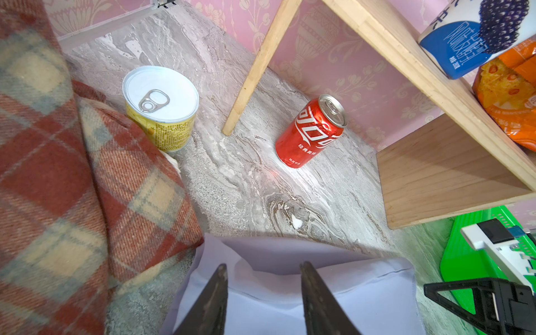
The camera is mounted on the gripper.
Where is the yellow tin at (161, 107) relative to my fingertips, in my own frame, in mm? In gripper coordinates, the offset from the fingertips to the yellow tin at (161, 107) is 112 mm left, 48 mm up and 143 mm forward.
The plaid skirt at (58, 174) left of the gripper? yes
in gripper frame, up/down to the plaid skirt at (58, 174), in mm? Seen from the wrist camera, the plaid skirt at (58, 174) sits off the gripper axis vertically, at 23 mm up.
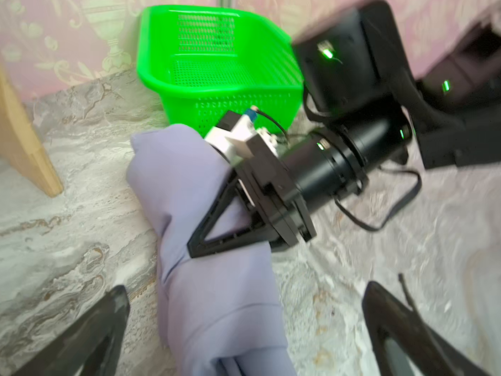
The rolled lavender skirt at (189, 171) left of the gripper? yes
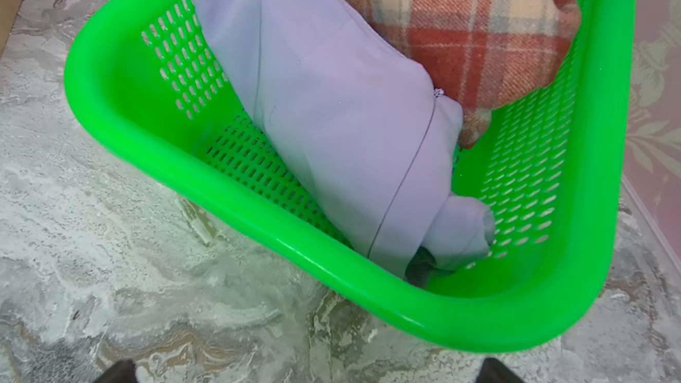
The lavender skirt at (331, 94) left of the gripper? no
